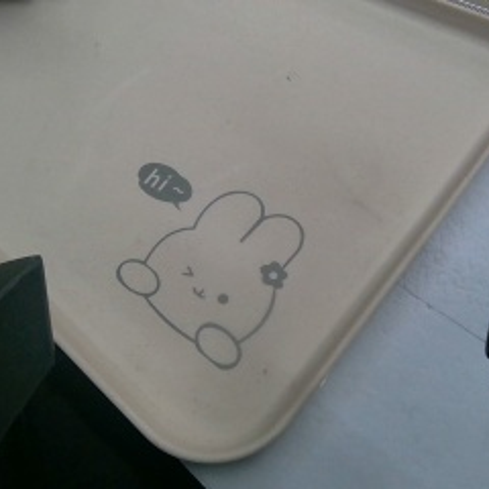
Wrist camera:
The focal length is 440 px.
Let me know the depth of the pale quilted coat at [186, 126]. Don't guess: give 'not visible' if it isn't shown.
not visible
Find a rabbit drawing. Give the pixel, then the depth in centimeters. Don't guess: give 'not visible' if it isn't shown.
[208, 276], 19.2 cm
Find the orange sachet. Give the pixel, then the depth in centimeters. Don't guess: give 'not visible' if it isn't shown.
not visible
